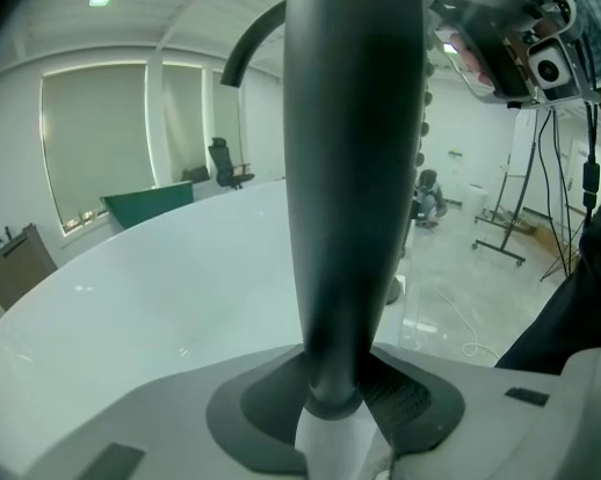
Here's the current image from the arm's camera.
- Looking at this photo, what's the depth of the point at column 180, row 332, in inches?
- 22.3 inches.
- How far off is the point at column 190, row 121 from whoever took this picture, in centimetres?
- 260.7 centimetres.
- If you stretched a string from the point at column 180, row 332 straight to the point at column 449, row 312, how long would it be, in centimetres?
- 131.0 centimetres.
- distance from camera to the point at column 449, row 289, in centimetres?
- 88.5 centimetres.
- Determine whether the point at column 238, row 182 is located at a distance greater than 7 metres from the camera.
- No.
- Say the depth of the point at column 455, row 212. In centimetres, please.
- 242.0 centimetres.
